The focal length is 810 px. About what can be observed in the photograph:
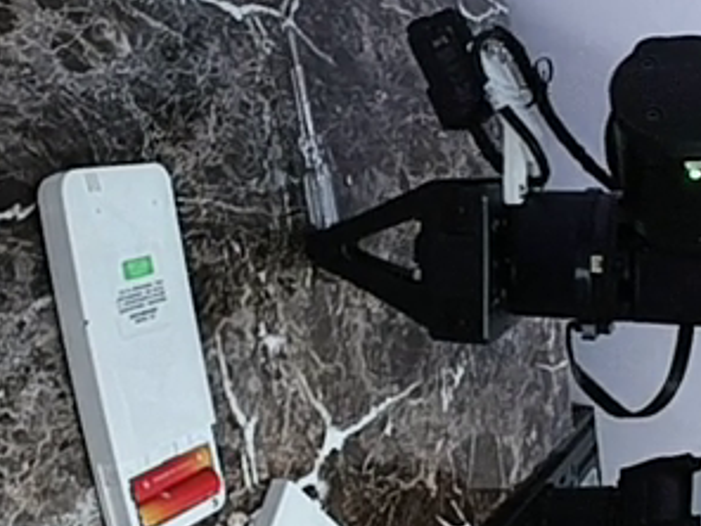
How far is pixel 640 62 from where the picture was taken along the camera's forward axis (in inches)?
10.81

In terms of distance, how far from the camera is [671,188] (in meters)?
0.260

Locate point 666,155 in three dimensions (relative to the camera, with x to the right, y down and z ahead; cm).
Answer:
(10.3, -3.5, 25.0)

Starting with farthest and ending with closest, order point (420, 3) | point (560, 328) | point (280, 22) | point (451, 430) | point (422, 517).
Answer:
point (560, 328), point (420, 3), point (451, 430), point (422, 517), point (280, 22)

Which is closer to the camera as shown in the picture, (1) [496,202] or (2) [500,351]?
(1) [496,202]

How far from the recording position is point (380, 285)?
1.252ft

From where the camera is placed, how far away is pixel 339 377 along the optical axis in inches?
16.33

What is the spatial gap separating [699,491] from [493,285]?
1.047ft

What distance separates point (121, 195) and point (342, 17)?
0.779 feet

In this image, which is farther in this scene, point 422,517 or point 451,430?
point 451,430

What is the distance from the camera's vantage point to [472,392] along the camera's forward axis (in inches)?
22.05

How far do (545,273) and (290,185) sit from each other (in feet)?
0.448

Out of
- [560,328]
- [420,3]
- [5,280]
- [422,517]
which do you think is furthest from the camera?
[560,328]

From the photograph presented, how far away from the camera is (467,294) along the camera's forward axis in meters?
0.329

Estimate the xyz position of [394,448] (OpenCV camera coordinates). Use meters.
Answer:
(0.025, 0.106, 0.457)

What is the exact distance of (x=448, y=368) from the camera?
527 mm

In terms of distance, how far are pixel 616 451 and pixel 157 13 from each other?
2.231ft

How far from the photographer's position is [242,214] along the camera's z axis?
14.31 inches

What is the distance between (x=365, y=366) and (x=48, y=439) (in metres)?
0.214

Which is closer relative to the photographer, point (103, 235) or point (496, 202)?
point (103, 235)

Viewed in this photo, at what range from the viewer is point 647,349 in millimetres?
785

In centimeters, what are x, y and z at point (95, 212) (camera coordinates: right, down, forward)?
(-8.6, -1.7, 26.6)

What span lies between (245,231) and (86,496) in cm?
14.4
